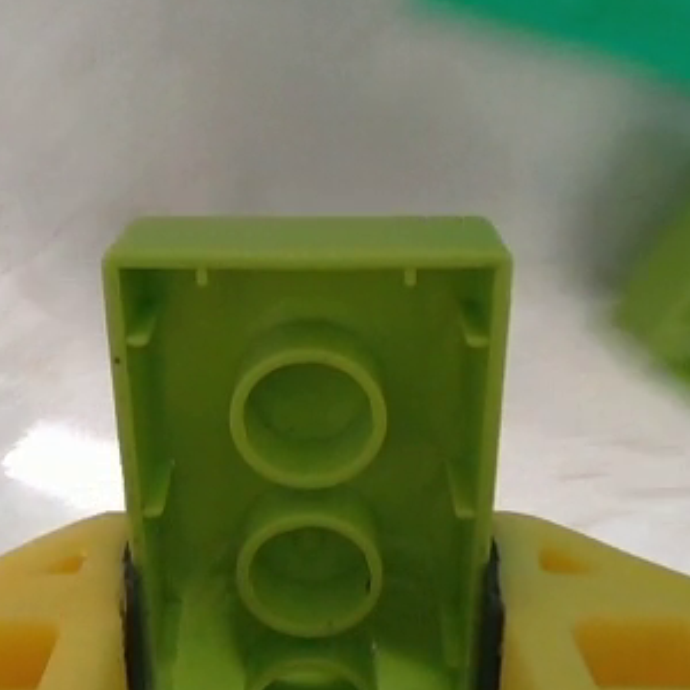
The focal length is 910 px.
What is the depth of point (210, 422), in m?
0.08
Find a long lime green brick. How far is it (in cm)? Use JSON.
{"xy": [309, 362], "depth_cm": 7.8}
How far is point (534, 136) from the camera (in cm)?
12.7
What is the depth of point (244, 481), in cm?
8.2
